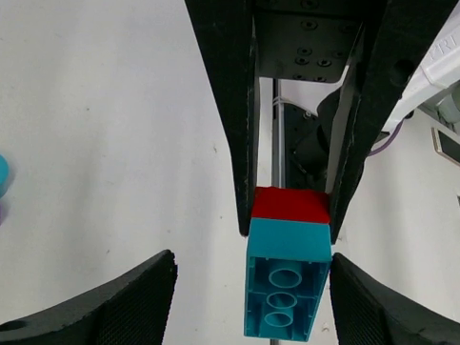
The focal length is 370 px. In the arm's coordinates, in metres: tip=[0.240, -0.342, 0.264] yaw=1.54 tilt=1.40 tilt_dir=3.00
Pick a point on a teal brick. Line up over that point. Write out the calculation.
Teal brick: pixel (286, 288)
Going straight down, the gripper lands at: (250, 258)
Gap right in the picture ≈ 0.014 m
Gap up in the picture ≈ -0.012 m
Picture right, in the arm's axes = (cos(yaw), sin(yaw)) = (cos(1.54), sin(1.54)) = (0.031, 1.000)
Picture up, in the arm's axes = (-sin(yaw), cos(yaw)) = (-1.000, 0.031)
Move = gap right × picture right + gap up × picture up = 0.014 × (0.031, 1.000) + (-0.012) × (-1.000, 0.031) = (0.012, 0.014) m
Goal = tip + move = (0.240, -0.342) + (0.012, 0.014) = (0.252, -0.328) m
Distance to move = √(0.012² + 0.014²) = 0.018 m
Lined up before the move (within 0.02 m)? 0.018 < 0.02, so yes
